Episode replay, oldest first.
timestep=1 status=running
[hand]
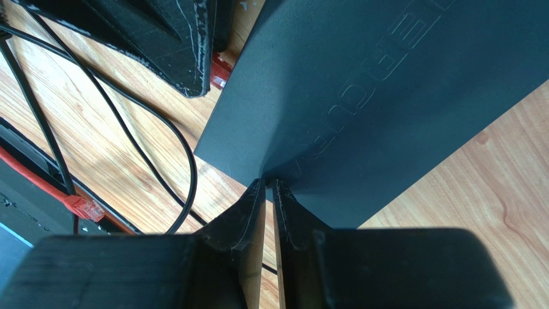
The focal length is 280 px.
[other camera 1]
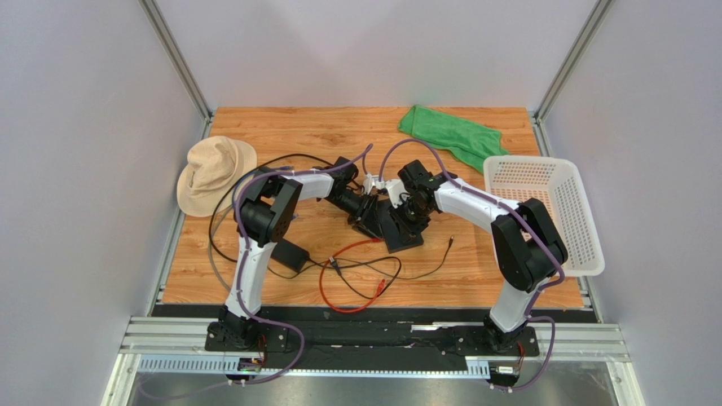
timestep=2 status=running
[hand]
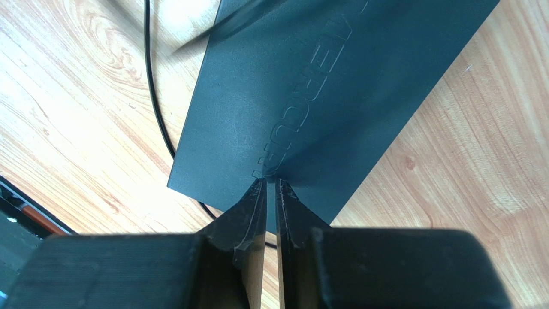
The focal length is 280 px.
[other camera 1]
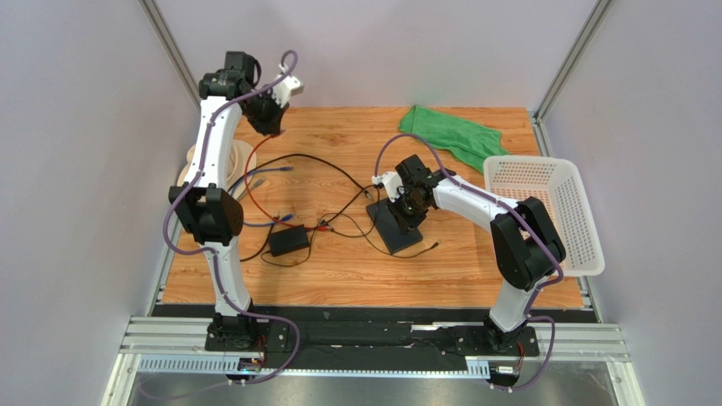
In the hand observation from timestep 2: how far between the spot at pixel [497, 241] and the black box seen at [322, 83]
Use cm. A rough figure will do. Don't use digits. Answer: seventeen centimetres
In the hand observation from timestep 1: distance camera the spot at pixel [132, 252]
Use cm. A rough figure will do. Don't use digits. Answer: three centimetres
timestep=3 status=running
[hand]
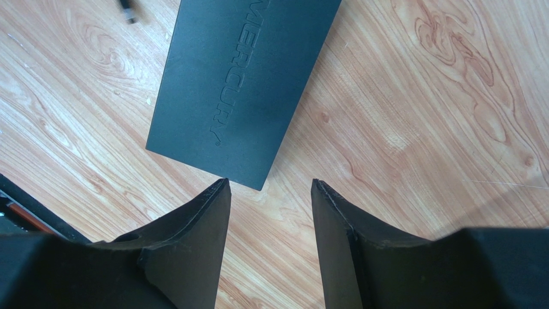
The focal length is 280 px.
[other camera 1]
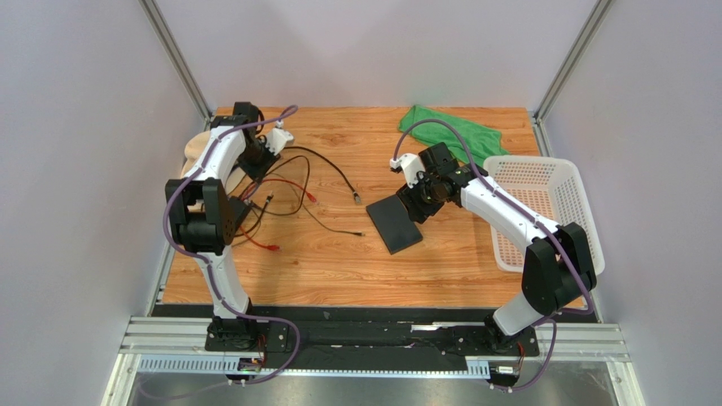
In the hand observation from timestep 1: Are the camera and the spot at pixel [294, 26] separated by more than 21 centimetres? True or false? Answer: false
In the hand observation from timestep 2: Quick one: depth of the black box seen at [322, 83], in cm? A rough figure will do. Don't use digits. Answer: twelve centimetres
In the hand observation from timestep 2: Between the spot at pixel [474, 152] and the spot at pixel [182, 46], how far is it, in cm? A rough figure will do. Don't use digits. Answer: eighteen centimetres
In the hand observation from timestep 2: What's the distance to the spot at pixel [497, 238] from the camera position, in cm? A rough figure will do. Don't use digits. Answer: eighteen centimetres
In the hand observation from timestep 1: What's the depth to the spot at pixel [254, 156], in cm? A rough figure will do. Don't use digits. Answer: fifteen centimetres
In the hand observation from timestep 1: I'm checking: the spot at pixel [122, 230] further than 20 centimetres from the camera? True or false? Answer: true
